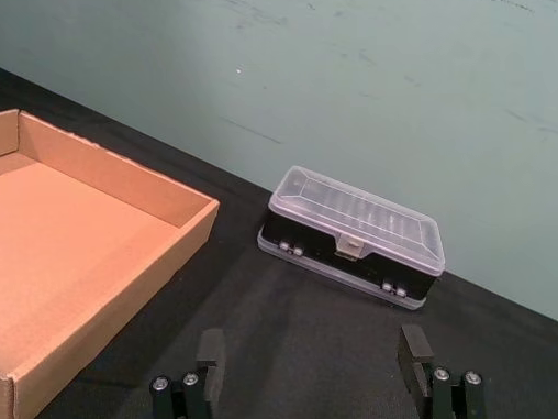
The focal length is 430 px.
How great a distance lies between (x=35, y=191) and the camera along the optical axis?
0.346 metres

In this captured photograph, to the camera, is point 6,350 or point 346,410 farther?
point 346,410

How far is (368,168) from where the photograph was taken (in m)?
0.706

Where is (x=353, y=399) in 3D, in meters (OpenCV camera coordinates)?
(0.047, 0.120, 0.275)

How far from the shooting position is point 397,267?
35.8 cm

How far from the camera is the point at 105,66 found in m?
0.797

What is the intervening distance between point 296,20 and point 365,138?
0.211m

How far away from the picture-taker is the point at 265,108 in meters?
0.724

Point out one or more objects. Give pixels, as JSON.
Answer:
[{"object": "clear lid", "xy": [356, 238]}]

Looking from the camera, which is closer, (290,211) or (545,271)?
(290,211)

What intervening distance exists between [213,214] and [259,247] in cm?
5.7

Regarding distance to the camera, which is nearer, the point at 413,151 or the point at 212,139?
the point at 413,151

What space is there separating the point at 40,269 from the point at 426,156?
21.93 inches

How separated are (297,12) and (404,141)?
0.256 m

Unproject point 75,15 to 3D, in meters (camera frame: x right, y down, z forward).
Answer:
(-0.374, -0.355, 0.776)

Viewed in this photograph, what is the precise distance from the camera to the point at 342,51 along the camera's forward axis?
0.645 m

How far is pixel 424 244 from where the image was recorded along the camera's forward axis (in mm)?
378

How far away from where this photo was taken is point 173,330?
27.6 cm
